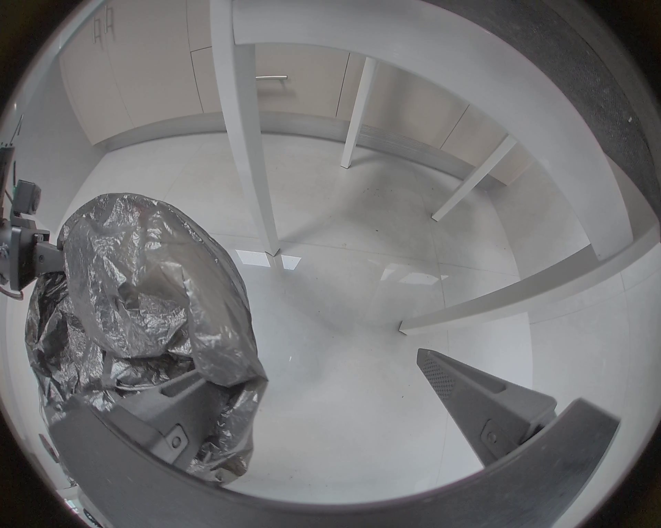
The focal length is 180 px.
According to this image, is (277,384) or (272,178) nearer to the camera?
(277,384)

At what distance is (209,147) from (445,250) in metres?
0.853

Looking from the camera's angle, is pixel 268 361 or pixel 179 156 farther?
pixel 179 156

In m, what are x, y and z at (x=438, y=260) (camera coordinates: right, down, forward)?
(0.301, -0.011, 0.447)

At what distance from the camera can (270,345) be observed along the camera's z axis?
1.001 feet

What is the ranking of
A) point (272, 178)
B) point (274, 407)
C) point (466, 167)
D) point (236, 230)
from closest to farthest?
point (274, 407), point (236, 230), point (272, 178), point (466, 167)

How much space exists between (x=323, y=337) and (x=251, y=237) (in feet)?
0.873

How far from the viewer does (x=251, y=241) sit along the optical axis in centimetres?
38.0

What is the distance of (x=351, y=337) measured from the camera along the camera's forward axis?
13.26 inches

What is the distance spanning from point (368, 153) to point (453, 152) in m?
0.319

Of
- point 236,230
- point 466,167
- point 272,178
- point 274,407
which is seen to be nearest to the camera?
point 274,407

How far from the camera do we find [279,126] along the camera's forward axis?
0.534 meters

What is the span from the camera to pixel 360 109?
0.352m

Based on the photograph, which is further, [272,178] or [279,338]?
[272,178]

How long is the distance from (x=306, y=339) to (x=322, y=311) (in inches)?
2.47

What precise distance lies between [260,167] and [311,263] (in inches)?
9.09

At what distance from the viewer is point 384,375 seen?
1.040 ft

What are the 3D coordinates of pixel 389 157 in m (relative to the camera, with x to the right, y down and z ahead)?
(0.225, -0.404, 0.598)

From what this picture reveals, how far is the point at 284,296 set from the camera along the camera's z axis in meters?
0.347

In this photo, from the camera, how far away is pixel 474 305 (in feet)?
0.585

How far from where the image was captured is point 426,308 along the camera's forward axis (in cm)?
38.7

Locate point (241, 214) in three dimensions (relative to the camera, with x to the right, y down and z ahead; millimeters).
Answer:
(-219, -122, 403)

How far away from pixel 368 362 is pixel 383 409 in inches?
4.26
